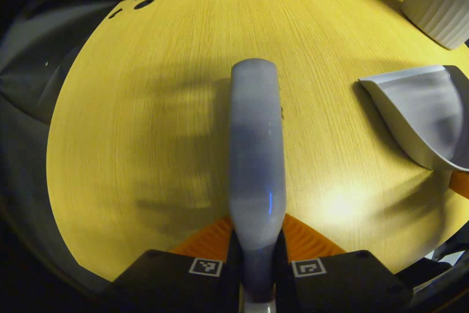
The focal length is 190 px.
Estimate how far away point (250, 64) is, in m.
0.132
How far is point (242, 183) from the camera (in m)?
0.104
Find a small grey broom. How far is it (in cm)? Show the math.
Pixel: (255, 149)
Edge pixels: (228, 197), (285, 197)
Span in the image = 285 - 228 = 57 px
Actual span ≈ 3.4 cm
Distance from the camera = focal length × actual span / span in the image = 190 × 3.4 / 57 = 11.3 cm
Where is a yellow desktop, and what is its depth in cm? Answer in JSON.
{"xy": [166, 108], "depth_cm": 17.4}
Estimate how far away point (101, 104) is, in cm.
17.7
